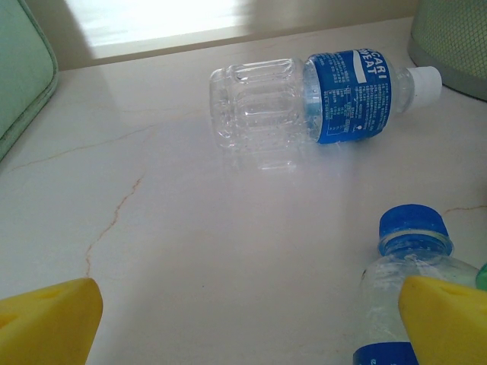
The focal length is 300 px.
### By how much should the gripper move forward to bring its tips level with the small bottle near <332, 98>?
~12.7 cm

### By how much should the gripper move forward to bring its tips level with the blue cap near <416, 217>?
~5.2 cm

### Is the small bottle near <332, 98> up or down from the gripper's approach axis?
Up

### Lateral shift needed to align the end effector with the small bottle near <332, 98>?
Right 5.4 cm

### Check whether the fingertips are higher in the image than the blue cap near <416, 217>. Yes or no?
No

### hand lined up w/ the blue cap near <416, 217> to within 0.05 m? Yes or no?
No

